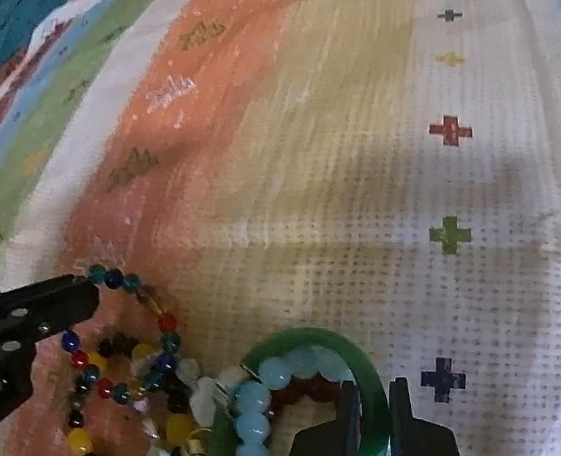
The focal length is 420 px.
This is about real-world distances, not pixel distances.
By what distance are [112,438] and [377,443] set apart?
0.135 metres

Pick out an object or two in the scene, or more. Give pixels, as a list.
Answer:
- green bangle (374,395)

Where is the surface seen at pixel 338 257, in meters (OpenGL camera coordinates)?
(0.024, -0.012, -0.171)

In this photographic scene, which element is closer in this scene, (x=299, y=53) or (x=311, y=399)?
(x=311, y=399)

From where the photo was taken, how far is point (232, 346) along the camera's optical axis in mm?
171

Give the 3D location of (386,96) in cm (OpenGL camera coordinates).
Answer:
(5.3, 7.1, -21.0)

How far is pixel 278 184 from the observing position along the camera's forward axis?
0.668 feet

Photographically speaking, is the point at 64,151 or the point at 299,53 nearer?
the point at 299,53

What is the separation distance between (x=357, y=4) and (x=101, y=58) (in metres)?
0.262

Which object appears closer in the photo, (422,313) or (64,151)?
(422,313)

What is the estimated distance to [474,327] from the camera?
135 mm

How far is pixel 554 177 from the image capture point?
153 millimetres

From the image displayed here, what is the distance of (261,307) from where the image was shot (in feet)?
0.570

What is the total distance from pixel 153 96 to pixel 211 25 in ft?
0.280

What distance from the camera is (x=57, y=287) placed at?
0.166 m

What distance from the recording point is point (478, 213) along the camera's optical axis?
15.7cm

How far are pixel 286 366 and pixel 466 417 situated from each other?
0.067 m

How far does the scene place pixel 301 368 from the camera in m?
0.142
